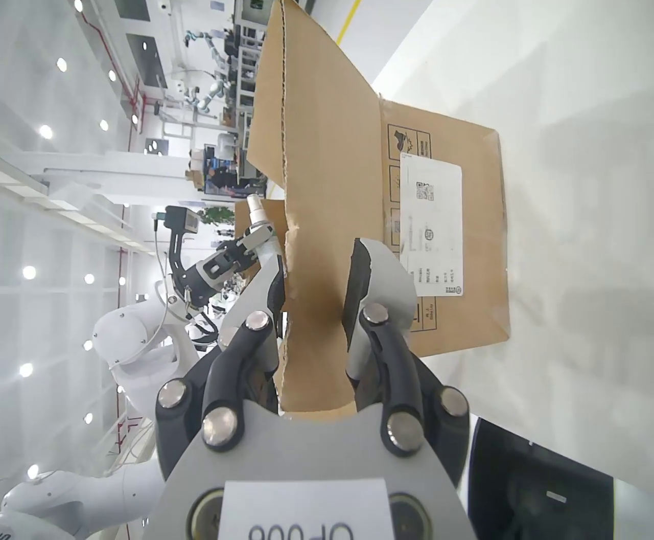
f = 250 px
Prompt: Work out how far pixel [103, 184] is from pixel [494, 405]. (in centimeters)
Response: 633.2 cm.

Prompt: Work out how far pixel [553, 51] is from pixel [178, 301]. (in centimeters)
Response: 51.4 cm.

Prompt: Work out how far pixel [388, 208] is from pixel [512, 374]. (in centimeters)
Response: 23.1 cm.

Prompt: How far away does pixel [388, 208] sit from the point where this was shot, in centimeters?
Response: 20.6 cm.

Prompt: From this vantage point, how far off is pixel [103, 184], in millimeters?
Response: 4555 mm.

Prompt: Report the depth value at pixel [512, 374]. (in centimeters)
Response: 25.1 cm.

